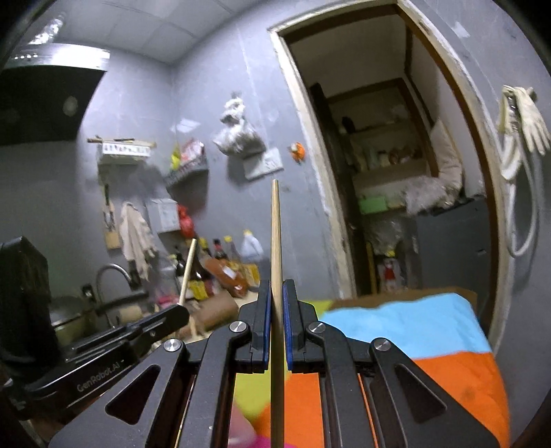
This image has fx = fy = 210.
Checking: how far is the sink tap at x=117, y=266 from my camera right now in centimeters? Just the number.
55.4
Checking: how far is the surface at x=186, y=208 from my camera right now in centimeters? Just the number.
108.9
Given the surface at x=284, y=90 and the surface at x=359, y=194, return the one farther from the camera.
surface at x=359, y=194
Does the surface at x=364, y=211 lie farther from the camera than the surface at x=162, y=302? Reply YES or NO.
YES.
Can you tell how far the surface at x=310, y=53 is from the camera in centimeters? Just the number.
130.1
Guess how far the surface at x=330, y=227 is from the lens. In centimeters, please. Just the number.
75.6
